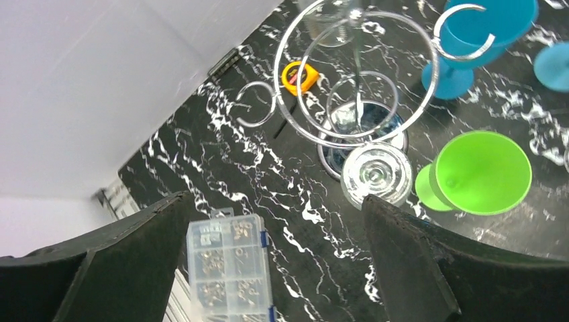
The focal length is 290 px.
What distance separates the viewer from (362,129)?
1.532ft

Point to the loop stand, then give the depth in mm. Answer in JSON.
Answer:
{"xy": [355, 80], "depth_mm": 502}

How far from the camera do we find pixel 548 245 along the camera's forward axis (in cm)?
39.2

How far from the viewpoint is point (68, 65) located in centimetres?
40.7

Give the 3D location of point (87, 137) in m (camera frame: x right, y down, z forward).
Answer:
(-0.346, -0.047, 0.519)

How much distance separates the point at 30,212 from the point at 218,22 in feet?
1.565

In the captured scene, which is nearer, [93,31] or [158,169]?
[93,31]

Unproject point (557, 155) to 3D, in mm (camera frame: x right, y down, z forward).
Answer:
(394, -12, 406)

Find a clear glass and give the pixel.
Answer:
[376, 173]

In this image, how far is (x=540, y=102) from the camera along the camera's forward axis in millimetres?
422

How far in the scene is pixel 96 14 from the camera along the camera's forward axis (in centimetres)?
38.4

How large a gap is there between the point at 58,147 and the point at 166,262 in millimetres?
508

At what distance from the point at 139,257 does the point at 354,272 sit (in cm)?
42.0

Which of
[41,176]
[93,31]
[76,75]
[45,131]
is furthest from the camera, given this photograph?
[41,176]

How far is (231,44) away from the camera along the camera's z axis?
577mm

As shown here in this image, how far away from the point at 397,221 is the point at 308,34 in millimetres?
519

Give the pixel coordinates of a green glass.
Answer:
(483, 171)

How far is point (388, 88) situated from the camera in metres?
0.489

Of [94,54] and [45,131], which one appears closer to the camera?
[94,54]

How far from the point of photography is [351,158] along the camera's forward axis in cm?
24.9
